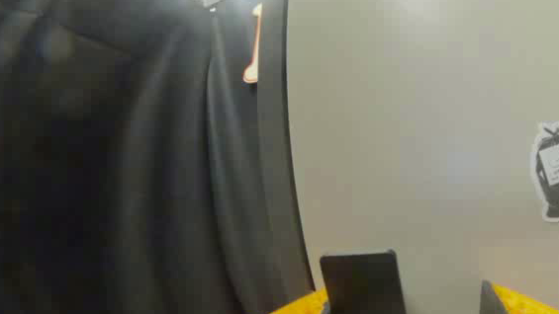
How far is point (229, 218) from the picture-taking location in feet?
1.932

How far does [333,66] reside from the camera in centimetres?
18.2

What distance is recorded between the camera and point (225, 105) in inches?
24.98

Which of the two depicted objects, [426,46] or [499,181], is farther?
[426,46]

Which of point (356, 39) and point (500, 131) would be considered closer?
point (500, 131)

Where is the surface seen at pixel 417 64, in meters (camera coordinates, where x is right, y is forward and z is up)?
(0.070, 0.155, 0.058)

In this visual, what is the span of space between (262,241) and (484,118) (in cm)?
60.3

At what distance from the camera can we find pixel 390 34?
0.544ft

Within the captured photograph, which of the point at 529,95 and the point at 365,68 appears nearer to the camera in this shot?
the point at 529,95

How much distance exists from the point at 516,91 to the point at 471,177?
0.056m

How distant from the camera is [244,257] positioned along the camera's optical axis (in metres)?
0.607

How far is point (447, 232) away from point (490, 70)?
0.099 metres

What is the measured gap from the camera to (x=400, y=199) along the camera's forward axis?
0.500 feet

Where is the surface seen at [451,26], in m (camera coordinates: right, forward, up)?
(0.087, 0.146, 0.085)

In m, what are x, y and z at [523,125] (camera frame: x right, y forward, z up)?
(0.113, 0.121, 0.018)

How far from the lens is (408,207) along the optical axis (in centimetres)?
15.0

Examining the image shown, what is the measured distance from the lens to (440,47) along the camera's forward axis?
0.488ft

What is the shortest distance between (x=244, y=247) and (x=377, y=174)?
0.509m

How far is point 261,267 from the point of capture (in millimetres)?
645

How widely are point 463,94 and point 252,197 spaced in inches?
22.52

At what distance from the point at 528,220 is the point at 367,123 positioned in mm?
101
